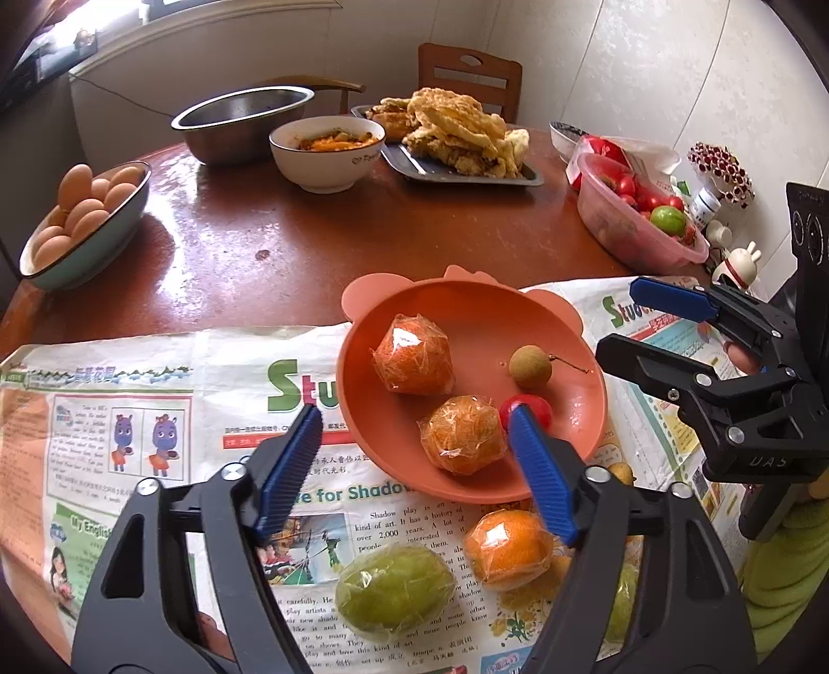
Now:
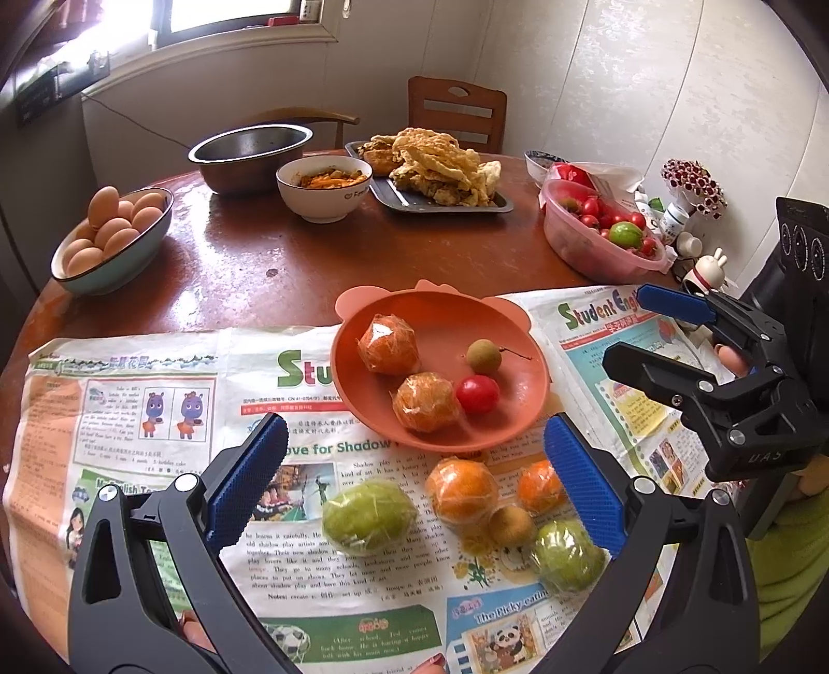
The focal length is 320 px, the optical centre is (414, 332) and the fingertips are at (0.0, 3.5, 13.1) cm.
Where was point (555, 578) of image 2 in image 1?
[607, 634]
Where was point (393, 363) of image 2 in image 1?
[422, 383]
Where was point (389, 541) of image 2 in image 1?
[421, 621]
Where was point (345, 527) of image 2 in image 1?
[368, 614]
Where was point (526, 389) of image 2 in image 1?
[579, 406]
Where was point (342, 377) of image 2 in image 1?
[352, 399]
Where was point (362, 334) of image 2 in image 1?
[379, 342]
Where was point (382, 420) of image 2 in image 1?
[405, 459]
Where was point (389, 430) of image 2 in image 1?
[416, 476]
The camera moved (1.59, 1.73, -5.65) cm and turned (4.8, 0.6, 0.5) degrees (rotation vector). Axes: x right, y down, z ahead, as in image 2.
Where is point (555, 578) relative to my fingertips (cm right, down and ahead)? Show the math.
In image 1: (607, 634)
Lens distortion: too large to triangulate
Estimated depth ≈ 12.7 cm
Right of the camera ≈ 8.0 cm
Down from the camera ≈ 13.9 cm
Offset = (right, down, depth) - fingertips = (8.0, 13.9, 12.7) - (0.0, 3.5, 13.1) = (8.0, 10.4, -0.4) cm
If I closed now, would that point be between the fingertips? no
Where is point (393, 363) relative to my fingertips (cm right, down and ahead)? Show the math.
In image 1: (422, 383)
Lens distortion: small
With the camera's turn undone = (422, 383) rotated by (-4.8, -0.6, -0.5) degrees = (419, 411)
Disparity in y = 411 - 363 = 48 px
Pixels from centre = 411 - 332 = 79 px
Depth = (focal length × move down - pixels from centre × move ahead) / disparity = (320 × 1.73 - 79 × (-5.65)) / 48 = (553.6 - (-446.35)) / 48 = 999.95 / 48 = 20.8 cm
Right of the camera = (x - centre x) × depth / focal length = (393 - 414) × 20.8 / 320 = -1.4 cm
Down from the camera = (y - centre y) × depth / focal length = (363 - 332) × 20.8 / 320 = 2.0 cm
Offset = (right, down, depth) - fingertips = (-1.4, 2.0, 20.8) - (0.0, 3.5, 13.1) = (-1.4, -1.5, 7.7) cm
If I closed now, would that point be between the fingertips? no
